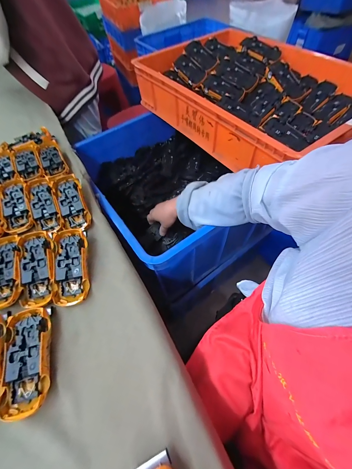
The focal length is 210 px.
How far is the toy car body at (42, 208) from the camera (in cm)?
43.6
